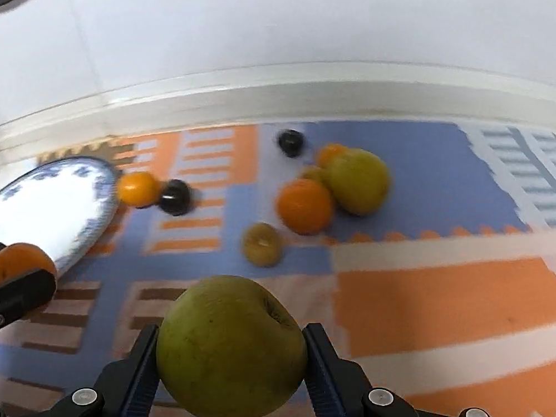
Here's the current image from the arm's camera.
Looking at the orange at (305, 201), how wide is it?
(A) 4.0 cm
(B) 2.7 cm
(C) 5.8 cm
A
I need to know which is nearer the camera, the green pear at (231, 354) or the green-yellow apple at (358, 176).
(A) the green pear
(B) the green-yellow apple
A
